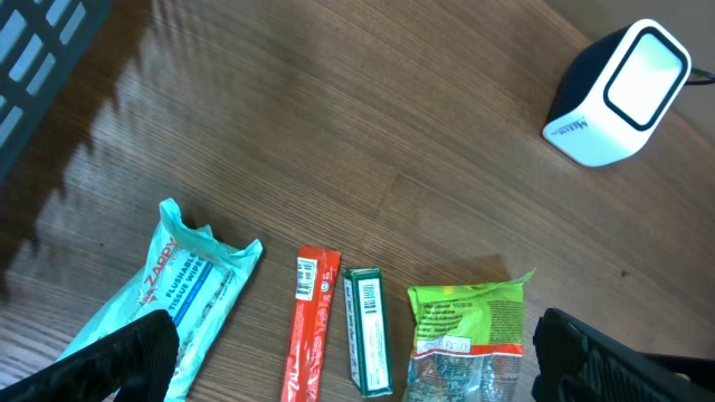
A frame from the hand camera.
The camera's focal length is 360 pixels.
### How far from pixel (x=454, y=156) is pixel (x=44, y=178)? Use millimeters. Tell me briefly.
The distance is about 333 millimeters.

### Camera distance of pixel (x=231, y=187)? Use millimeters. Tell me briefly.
I'd estimate 287 millimeters.

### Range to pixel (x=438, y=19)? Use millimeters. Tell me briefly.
About 372 millimeters.

